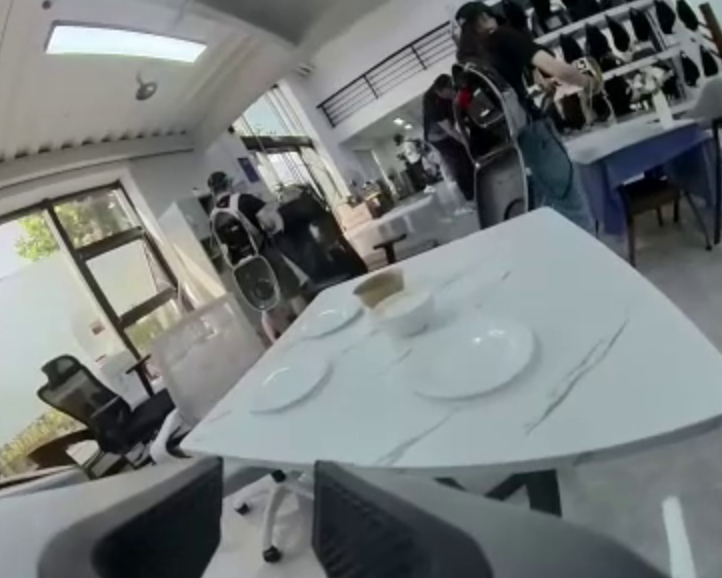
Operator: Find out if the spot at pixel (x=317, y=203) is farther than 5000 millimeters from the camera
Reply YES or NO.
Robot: NO
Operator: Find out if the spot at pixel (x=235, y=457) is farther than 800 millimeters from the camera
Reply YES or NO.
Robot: NO
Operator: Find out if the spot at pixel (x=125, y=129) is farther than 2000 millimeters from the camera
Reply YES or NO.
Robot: YES
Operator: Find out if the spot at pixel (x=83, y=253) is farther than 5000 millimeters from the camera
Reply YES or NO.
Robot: NO
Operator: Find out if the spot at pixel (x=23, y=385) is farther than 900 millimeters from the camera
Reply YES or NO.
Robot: YES
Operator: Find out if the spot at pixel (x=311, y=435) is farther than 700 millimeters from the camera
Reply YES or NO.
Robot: NO
